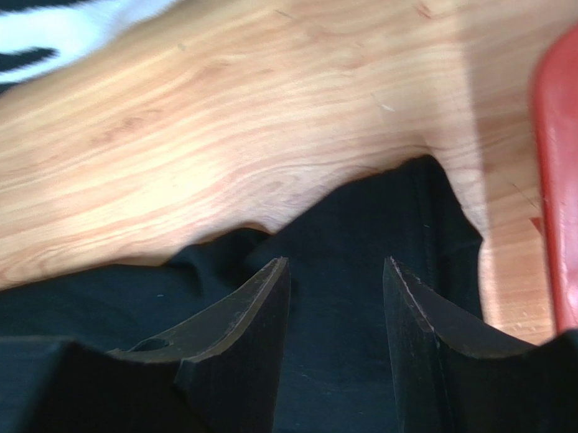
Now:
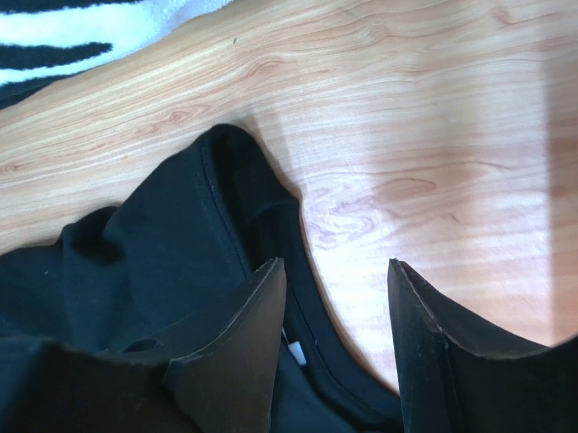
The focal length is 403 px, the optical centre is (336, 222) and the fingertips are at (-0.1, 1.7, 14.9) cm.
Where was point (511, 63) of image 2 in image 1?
[435, 53]
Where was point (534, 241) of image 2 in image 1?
[473, 216]
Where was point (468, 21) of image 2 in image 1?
[394, 16]
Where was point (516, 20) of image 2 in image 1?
[435, 13]
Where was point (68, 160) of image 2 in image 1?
[21, 174]
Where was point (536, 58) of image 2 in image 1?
[456, 46]
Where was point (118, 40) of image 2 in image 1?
[63, 45]
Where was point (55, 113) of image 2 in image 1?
[7, 128]
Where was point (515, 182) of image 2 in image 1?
[450, 162]
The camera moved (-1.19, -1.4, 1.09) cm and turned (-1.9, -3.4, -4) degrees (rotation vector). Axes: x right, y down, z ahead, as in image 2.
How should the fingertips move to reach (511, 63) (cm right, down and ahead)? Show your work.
Same point in image 1: (435, 53)
Lens distortion: small
Without the rotation = (435, 53) rotated by (1.9, 3.4, 4) degrees = (475, 42)
Parallax in x = 475 - 511 = -36 px
Pixels from centre = 475 - 336 = 139 px
Depth = (focal length * move right - pixels from centre * move ahead) / parallax = (403 * (-1.19) - 139 * 1.09) / (-36) = (-479.57 - 151.51) / (-36) = -631.08 / (-36) = 17.5 cm
Right of the camera = (x - centre x) * depth / focal length = (511 - 336) * 17.5 / 403 = 7.6 cm
Down from the camera = (y - centre y) * depth / focal length = (63 - 222) * 17.5 / 403 = -6.9 cm
From the fingertips = (right, down, depth) - fingertips = (7.6, -6.9, 17.5) - (-0.1, 1.7, 14.9) = (7.7, -8.6, 2.6) cm
Is that point where the fingertips would close? no
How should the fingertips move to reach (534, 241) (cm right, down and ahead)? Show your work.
Same point in image 1: (473, 216)
Lens distortion: small
Without the rotation = (473, 216) rotated by (1.9, 3.4, 4) degrees = (501, 213)
Parallax in x = 501 - 534 = -33 px
Pixels from centre = 501 - 336 = 165 px
Depth = (focal length * move right - pixels from centre * move ahead) / parallax = (403 * (-1.19) - 165 * 1.09) / (-33) = (-479.57 - 179.85) / (-33) = -659.42 / (-33) = 20.0 cm
Right of the camera = (x - centre x) * depth / focal length = (534 - 336) * 20.0 / 403 = 9.8 cm
Down from the camera = (y - centre y) * depth / focal length = (241 - 222) * 20.0 / 403 = 0.9 cm
From the fingertips = (right, down, depth) - fingertips = (9.8, 0.9, 20.0) - (-0.1, 1.7, 14.9) = (9.9, -0.8, 5.1) cm
Is that point where the fingertips would close? no
